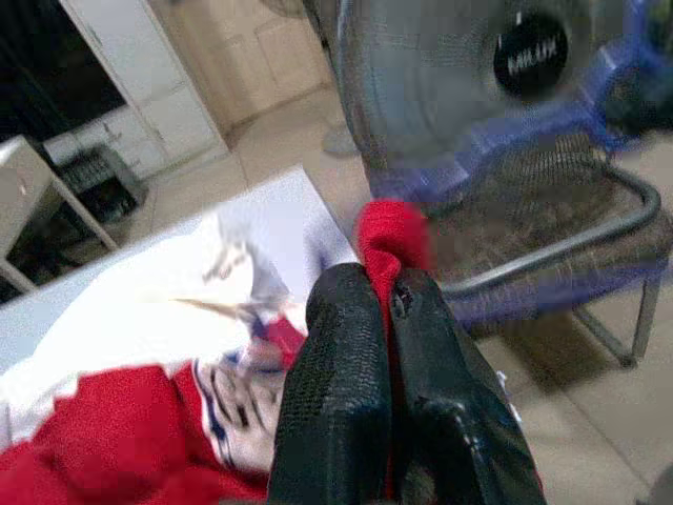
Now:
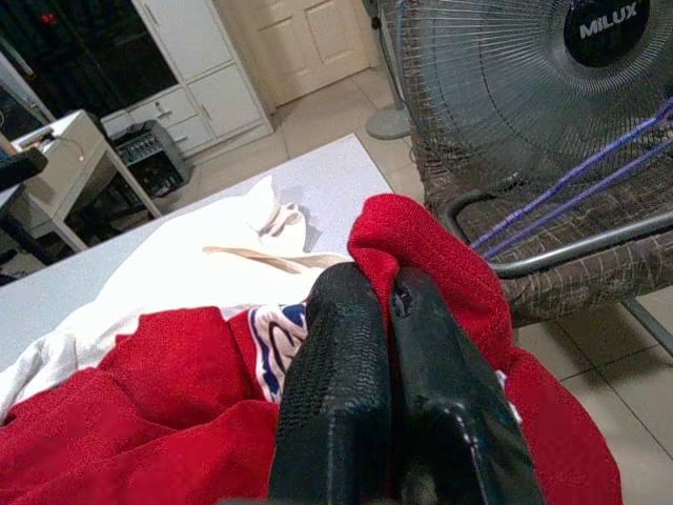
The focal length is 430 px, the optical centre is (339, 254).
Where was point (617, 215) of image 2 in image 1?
[556, 231]
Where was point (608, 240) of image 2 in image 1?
[551, 256]
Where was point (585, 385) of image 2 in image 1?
[540, 391]
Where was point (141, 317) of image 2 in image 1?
[81, 378]
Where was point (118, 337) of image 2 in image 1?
[56, 400]
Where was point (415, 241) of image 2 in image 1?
on the gripper
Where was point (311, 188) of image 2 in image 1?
[259, 225]
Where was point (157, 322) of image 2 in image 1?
[98, 383]
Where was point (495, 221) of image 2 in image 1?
[446, 241]
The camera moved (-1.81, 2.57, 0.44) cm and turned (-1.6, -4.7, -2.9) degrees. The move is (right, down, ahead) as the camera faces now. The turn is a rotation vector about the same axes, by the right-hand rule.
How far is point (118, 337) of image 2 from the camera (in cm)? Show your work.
Same point in image 1: (56, 400)
Lens distortion: small
Corrected for the turn = (56, 400) rotated by (1.6, 4.7, 2.9) degrees = (100, 367)
Shift in y = 367 - 337 = 30 px
Pixels from centre = 367 - 254 = 113 px
Depth = (focal length × move down - pixels from centre × move ahead) / shift = (430 × 2.57 - 113 × 0.44) / 30 = (1105.1 - 49.72) / 30 = 1055.38 / 30 = 35.2 cm
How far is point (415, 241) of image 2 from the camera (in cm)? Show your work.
Same point in image 1: it moves with the camera, so can't triangulate
Depth ≈ 9.2 cm
